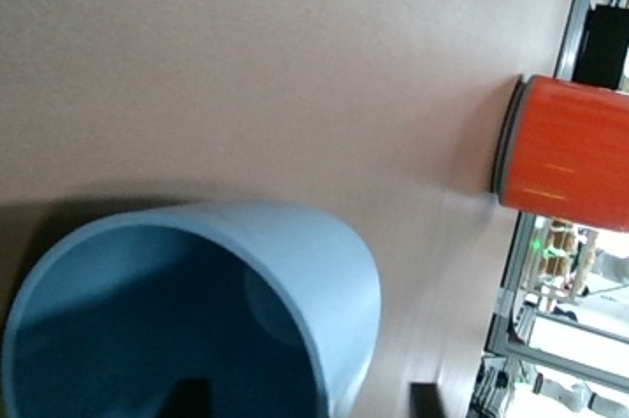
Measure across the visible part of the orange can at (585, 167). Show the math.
Real size ≈ 17.1 cm
Endpoints: (573, 222), (602, 90)
Size in pixels = √((602 − 573)² + (222 − 90)²) = 135 px
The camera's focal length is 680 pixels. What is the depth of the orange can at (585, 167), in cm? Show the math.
Distance = focal length × real size ÷ size in pixels = 680 × 17.1 ÷ 135 = 86.1 cm
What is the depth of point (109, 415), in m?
0.172
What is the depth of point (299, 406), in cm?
19.0
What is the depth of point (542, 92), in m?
0.870
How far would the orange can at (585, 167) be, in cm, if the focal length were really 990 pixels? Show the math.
Distance = focal length × real size ÷ size in pixels = 990 × 17.1 ÷ 135 = 125.4 cm
